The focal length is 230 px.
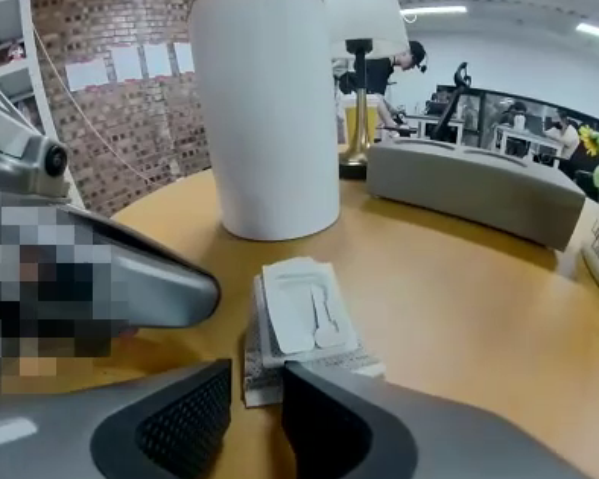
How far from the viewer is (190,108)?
6.087 feet

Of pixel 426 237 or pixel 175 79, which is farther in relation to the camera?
pixel 175 79

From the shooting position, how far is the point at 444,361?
102mm

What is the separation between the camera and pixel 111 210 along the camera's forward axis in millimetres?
1538

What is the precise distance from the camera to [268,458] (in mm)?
67

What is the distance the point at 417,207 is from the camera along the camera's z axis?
0.899ft

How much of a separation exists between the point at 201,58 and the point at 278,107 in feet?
0.252

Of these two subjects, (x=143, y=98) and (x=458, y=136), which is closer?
(x=143, y=98)

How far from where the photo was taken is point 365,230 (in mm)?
223

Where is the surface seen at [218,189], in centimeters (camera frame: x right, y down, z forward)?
(-8.1, -5.2, 22.1)

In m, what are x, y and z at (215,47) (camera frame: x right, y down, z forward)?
(-0.058, -0.146, 0.138)

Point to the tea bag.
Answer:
(301, 312)

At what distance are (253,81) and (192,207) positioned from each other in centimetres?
22.0

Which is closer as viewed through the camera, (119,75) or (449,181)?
(449,181)

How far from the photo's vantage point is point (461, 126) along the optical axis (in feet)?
8.945

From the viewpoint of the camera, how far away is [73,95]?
1.040 m

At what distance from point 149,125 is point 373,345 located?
2.229 metres

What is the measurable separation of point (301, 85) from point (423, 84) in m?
5.057
